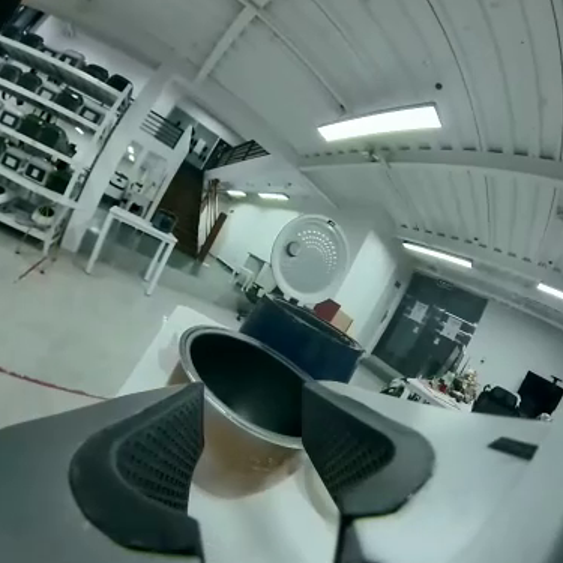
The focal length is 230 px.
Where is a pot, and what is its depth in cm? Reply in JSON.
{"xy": [281, 325], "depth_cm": 42.4}
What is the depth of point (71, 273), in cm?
192.8
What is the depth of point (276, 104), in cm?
248.6
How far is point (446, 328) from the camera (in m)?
3.642
